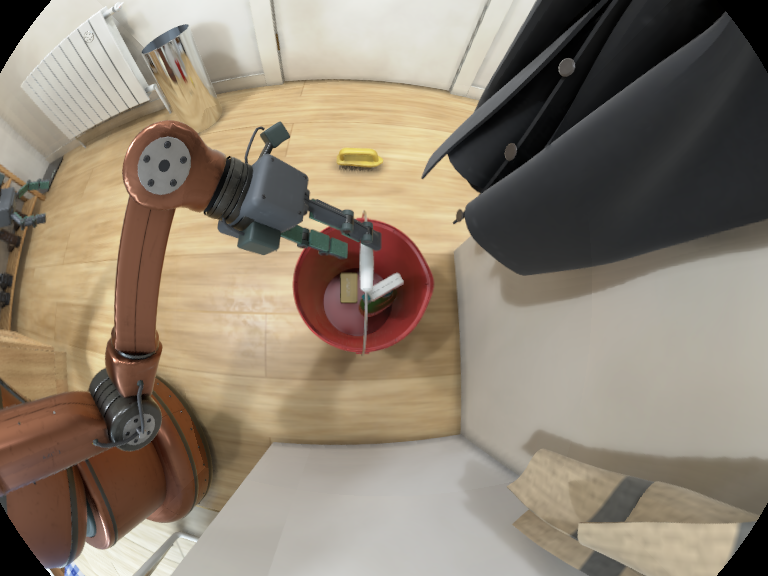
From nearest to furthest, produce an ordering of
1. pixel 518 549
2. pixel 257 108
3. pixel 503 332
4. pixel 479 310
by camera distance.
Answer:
pixel 518 549 → pixel 503 332 → pixel 479 310 → pixel 257 108

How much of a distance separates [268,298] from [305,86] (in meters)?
0.98

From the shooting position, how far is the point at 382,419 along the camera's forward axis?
71.6 centimetres

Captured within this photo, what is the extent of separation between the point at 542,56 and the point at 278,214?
0.931 ft

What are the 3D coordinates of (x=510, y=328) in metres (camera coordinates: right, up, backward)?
(0.273, -0.088, -0.524)

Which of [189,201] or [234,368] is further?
[234,368]

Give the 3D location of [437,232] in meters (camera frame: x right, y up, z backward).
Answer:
(0.178, 0.185, -0.859)

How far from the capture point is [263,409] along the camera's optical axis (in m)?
0.67

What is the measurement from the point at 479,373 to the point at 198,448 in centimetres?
84.2

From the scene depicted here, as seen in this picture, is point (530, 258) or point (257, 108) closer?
point (530, 258)

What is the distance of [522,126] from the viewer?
204mm

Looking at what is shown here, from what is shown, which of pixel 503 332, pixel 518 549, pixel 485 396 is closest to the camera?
pixel 518 549

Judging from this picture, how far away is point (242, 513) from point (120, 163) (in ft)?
5.11

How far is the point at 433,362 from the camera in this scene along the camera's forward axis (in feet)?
2.53

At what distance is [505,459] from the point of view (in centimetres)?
47.5

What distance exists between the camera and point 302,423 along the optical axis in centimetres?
68.2

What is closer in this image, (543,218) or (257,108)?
(543,218)

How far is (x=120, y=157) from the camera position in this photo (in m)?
0.76

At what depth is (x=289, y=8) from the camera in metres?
0.55

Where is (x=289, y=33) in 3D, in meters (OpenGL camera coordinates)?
(-0.385, 1.038, -0.674)

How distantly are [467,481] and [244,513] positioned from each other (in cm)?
43.8

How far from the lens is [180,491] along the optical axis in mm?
412

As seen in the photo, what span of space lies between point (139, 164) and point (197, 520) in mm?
1150
